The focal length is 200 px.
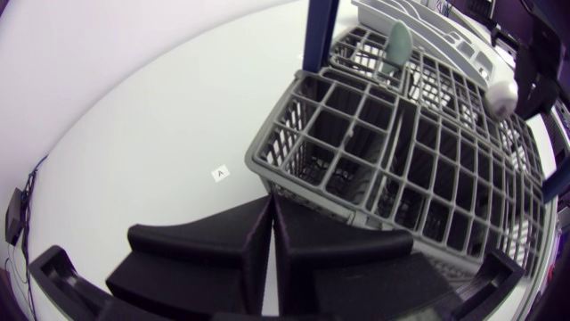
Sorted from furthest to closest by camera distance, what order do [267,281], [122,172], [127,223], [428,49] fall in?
1. [428,49]
2. [122,172]
3. [127,223]
4. [267,281]

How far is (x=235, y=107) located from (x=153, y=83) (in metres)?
0.21

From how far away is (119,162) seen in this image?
239mm

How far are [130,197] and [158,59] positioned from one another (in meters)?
0.34

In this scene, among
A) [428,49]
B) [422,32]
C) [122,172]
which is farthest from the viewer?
[422,32]

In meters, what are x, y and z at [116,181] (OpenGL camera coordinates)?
(-0.233, -0.052, -0.222)

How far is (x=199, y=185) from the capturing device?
0.687 ft

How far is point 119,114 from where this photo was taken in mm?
299

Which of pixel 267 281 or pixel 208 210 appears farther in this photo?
pixel 208 210

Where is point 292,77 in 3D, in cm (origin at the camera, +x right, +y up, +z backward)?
(2.4, 10.2, -28.9)

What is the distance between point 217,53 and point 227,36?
7.6 cm

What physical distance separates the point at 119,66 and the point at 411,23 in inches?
27.03

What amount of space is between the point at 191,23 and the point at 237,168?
40.7 cm

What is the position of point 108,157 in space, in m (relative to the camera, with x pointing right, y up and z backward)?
(-0.278, -0.020, -0.248)

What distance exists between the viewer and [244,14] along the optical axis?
1.521 ft

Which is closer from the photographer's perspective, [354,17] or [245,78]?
[245,78]

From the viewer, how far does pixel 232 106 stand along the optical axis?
10.56 inches

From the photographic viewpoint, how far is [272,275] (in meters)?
0.15

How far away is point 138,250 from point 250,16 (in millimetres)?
545

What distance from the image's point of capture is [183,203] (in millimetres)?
199

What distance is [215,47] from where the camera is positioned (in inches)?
14.49

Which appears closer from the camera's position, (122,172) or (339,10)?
(122,172)

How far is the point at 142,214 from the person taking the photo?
0.19 m
